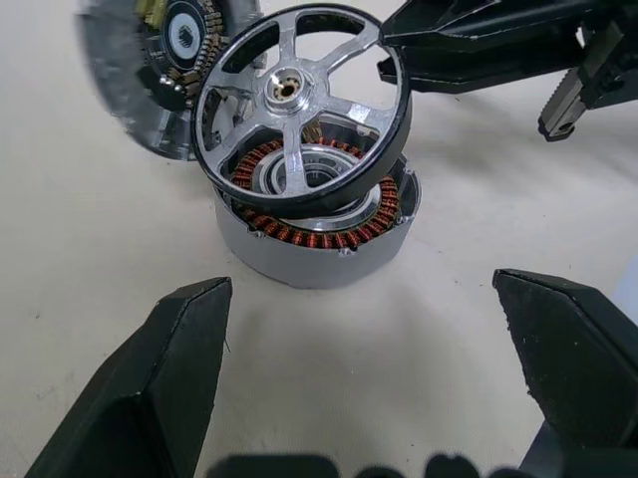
(1) Estimate depth: the housing at (316, 223).
A) 62.3 cm B) 14.5 cm C) 30.0 cm
Solution: B)
(2) What's the depth of the lid at (150, 69) in this frame?
A) 12.1 cm B) 24.4 cm
Solution: A)
(3) Depth check: which is nearer the camera, point (462, 388) or point (109, 359)?
A) point (462, 388) B) point (109, 359)
Solution: B)
(4) Estimate depth: point (344, 204).
A) 22.1 cm B) 36.0 cm C) 13.6 cm D) 8.4 cm
Solution: C)
(5) Let me check the distance from the housing at (316, 223) to the lid at (150, 69).
A) 7.3 cm B) 3.5 cm C) 15.0 cm D) 31.1 cm
Solution: A)
(6) How far from the camera would you say point (63, 372) is?
A) 7.2 cm B) 12.4 cm C) 4.2 cm D) 2.4 cm
Solution: B)
(7) Nearer to camera: point (231, 200), or point (615, 158)?
A) point (231, 200) B) point (615, 158)
Solution: A)
(8) Camera distance of point (150, 268)?
A) 60.6 cm B) 30.1 cm C) 14.9 cm
Solution: C)
